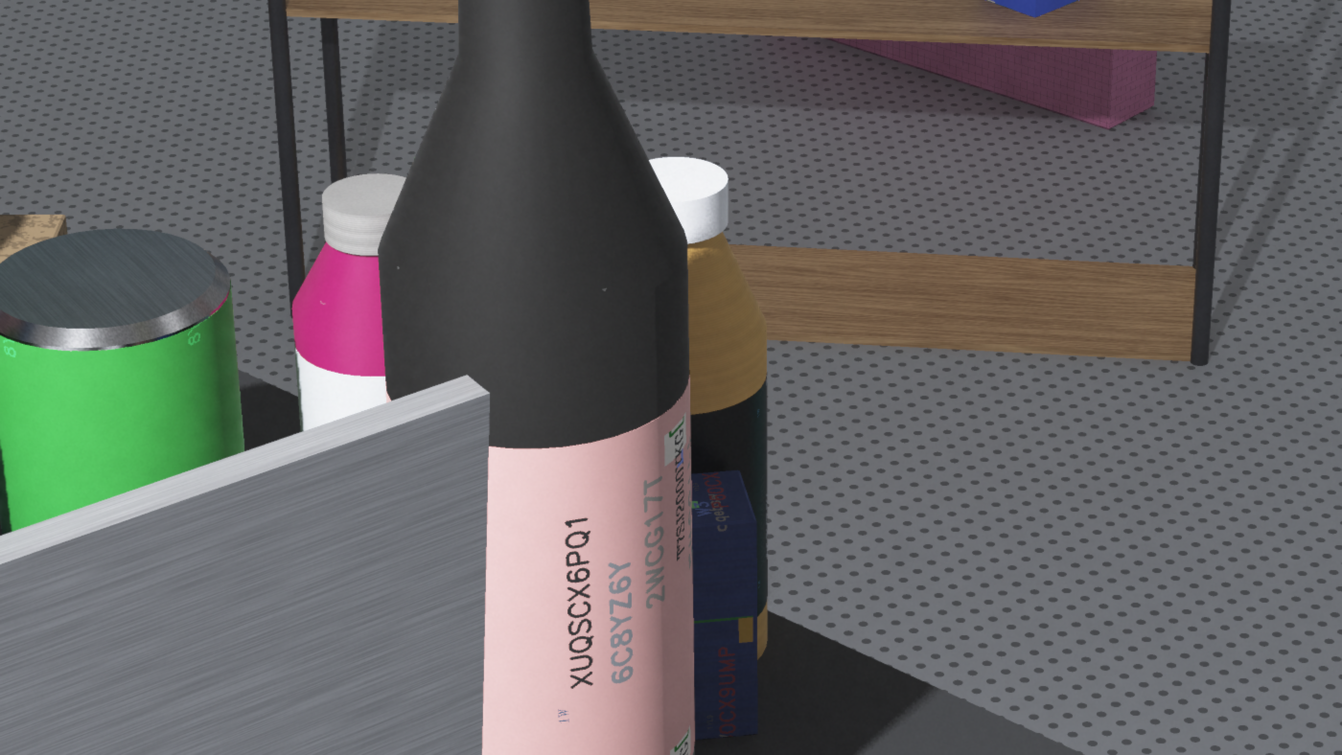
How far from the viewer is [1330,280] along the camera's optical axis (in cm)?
320.1

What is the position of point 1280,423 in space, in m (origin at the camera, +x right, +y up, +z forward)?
(0.513, -0.038, 2.964)

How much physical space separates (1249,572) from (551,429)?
197.0 cm

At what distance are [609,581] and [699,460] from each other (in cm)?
13.0

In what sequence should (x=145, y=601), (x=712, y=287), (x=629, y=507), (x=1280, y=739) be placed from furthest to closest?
(x=1280, y=739) > (x=712, y=287) > (x=629, y=507) > (x=145, y=601)

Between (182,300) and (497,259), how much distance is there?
0.676 feet

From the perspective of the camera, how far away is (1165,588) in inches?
107.52

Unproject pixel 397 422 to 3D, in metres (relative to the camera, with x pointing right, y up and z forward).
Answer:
(-0.055, -0.009, 0.710)

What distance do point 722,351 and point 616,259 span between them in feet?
0.495

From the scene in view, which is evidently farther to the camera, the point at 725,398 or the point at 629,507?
the point at 725,398

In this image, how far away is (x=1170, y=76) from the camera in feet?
11.888

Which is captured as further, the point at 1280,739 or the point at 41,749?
the point at 1280,739

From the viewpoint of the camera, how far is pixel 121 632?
0.691 metres

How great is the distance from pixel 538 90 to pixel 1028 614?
1915 mm

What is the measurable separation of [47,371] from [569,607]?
20.9cm

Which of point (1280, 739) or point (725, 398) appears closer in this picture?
point (725, 398)

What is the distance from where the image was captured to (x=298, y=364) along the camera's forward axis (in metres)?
1.070

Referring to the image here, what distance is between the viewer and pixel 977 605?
8.904ft

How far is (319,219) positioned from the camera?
10.982 feet

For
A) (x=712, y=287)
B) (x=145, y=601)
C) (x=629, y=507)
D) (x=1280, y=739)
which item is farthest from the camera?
(x=1280, y=739)

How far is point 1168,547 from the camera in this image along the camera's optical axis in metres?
2.786

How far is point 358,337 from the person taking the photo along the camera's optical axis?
1.048 m

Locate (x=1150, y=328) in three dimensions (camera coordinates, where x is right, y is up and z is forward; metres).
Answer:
(0.423, 0.044, 3.108)
